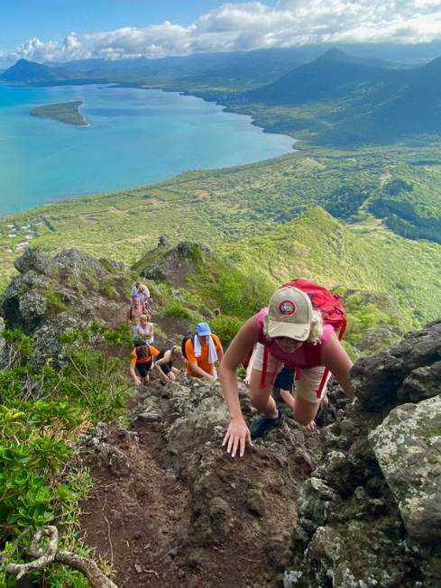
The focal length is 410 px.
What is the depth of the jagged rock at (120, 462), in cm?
476.6
